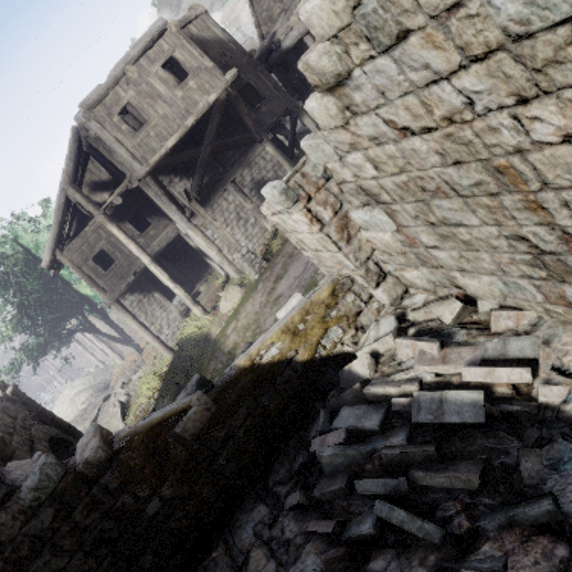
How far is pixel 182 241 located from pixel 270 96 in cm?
851

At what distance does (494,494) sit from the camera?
482cm

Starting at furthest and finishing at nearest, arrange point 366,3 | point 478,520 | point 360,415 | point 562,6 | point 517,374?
point 360,415 → point 517,374 → point 478,520 → point 366,3 → point 562,6

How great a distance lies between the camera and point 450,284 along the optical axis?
683 centimetres

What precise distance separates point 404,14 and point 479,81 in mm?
729

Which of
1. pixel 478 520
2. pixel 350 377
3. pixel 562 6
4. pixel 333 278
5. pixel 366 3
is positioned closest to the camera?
pixel 562 6

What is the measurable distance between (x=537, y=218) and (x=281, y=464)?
4.91 meters

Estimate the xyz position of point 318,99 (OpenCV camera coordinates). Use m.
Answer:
(0.31, -1.92, 5.10)

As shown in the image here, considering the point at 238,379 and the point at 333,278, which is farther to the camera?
the point at 333,278

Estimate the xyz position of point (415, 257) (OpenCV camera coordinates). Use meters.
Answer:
(1.73, -0.40, 6.85)

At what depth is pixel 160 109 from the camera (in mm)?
17515

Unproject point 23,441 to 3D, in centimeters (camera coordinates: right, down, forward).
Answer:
(-720, 425, 1271)

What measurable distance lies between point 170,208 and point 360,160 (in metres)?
15.5

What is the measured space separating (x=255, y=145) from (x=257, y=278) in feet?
19.7

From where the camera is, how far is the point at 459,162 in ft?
15.1

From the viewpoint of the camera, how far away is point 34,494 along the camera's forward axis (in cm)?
624

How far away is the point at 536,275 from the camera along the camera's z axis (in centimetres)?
530

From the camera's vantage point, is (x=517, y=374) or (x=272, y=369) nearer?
(x=517, y=374)

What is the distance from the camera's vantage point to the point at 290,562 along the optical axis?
19.7 feet

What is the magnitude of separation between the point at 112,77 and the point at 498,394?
16.5m

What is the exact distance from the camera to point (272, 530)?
6584mm

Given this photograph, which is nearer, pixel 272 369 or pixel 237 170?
pixel 272 369

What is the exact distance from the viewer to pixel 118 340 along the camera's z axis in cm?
3368
